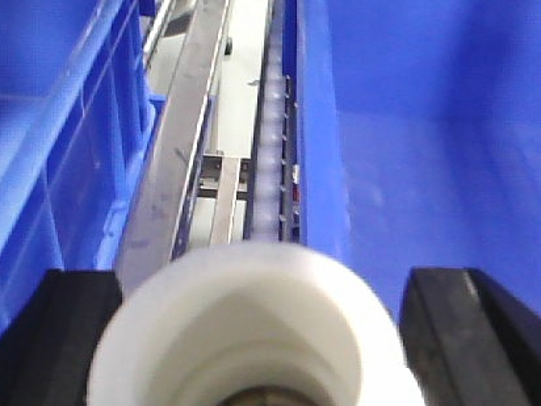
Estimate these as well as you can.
Q1. Is the separation between point (355, 292) and the camera under 23 cm?
A1. yes

Q2. What is the depth value of point (159, 117)?
A2. Maybe 57.5 cm.

Q3. closer to camera: point (137, 45) or point (286, 80)?
A3. It looks like point (137, 45) is nearer.

